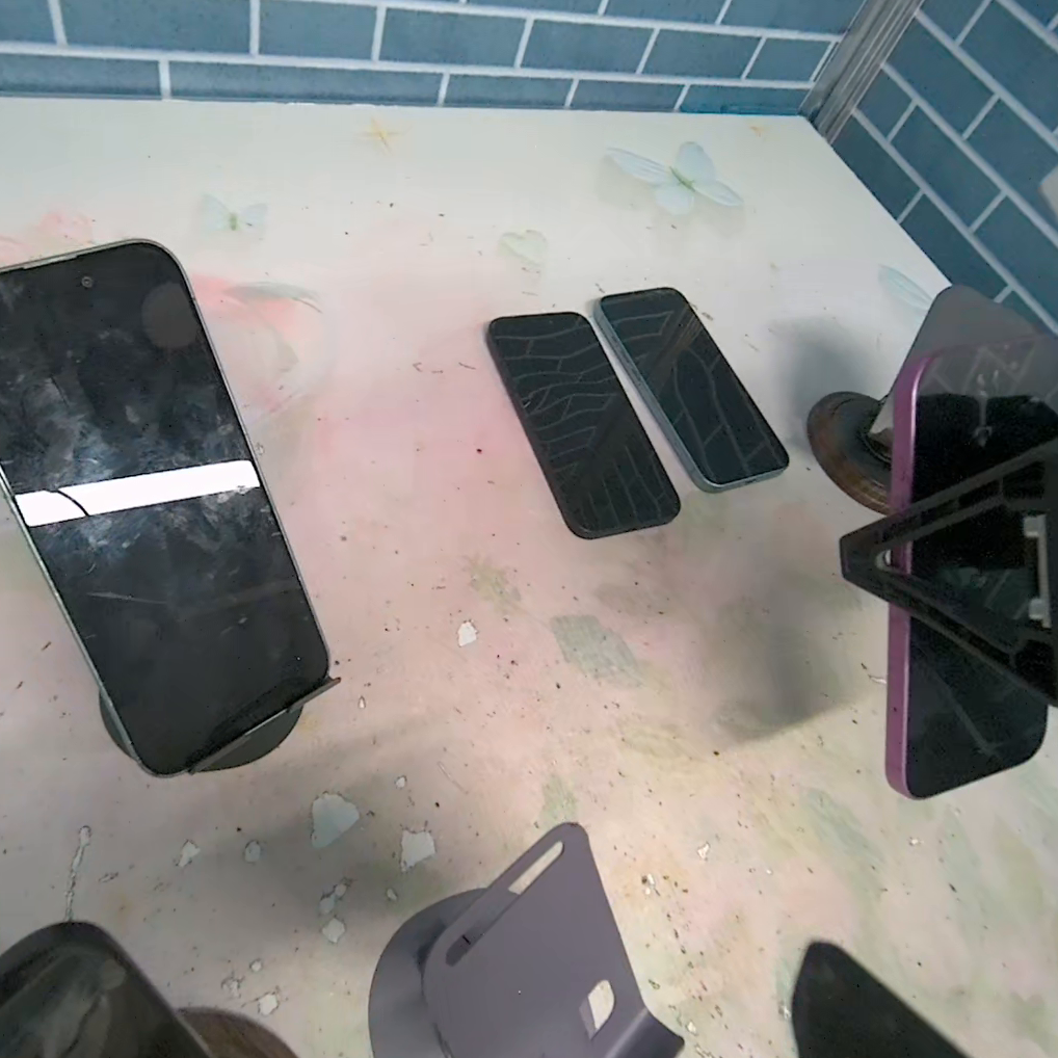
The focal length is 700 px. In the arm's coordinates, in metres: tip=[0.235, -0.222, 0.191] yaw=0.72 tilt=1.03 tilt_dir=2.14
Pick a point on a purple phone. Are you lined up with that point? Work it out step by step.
Purple phone: pixel (970, 723)
Where the gripper would land if lowered vertically: (305, 1015)
Gap right in the image ≈ 0.220 m
Gap up in the image ≈ 0.082 m
Image right, in the arm's axes = (cos(yaw), sin(yaw)) = (cos(0.72), sin(0.72)) = (0.752, 0.659)
Image up, in the arm's axes = (-sin(yaw), cos(yaw)) = (-0.659, 0.752)
Move = gap right × image right + gap up × image up = 0.220 × (0.752, 0.659) + 0.082 × (-0.659, 0.752) = (0.111, 0.207) m
Target = tip + move = (0.235, -0.222) + (0.111, 0.207) = (0.346, -0.015) m
Length of the move = √(0.111² + 0.207²) = 0.235 m
Lined up (within 0.02 m)? 0.235 ≥ 0.02, so no
